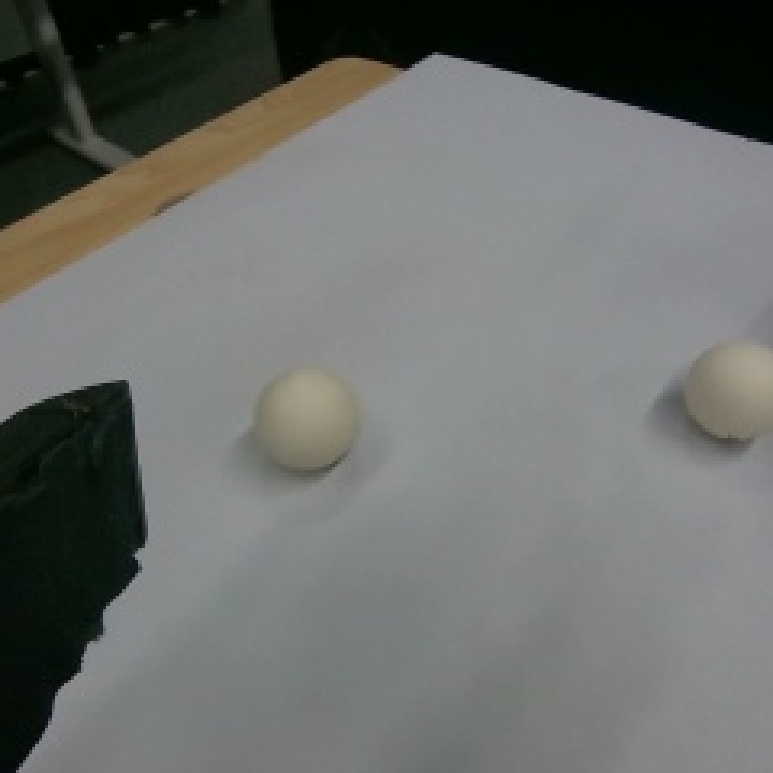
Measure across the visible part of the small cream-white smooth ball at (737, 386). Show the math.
True size: about 3.7 cm
Edge pixels: (737, 343), (737, 439)
Size in the image = 439 - 343 = 96 px
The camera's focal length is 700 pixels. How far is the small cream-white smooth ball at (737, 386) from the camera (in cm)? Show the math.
Distance from the camera = focal length * true size / size in the image = 700 * 3.7 / 96 = 27.0 cm
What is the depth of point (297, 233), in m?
0.392
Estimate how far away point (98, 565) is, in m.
0.077
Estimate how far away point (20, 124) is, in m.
1.799
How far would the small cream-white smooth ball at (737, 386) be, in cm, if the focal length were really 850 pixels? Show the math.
Distance from the camera = focal length * true size / size in the image = 850 * 3.7 / 96 = 32.8 cm
